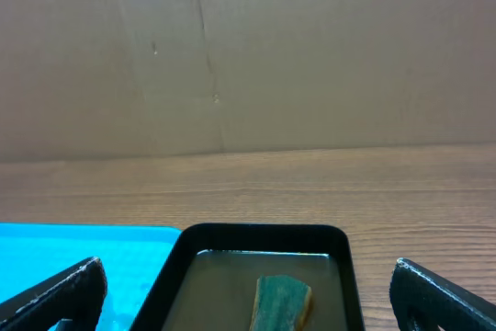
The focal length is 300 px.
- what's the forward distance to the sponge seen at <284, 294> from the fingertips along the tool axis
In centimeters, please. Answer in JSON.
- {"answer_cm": 12}
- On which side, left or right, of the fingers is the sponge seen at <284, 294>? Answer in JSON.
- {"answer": "right"}
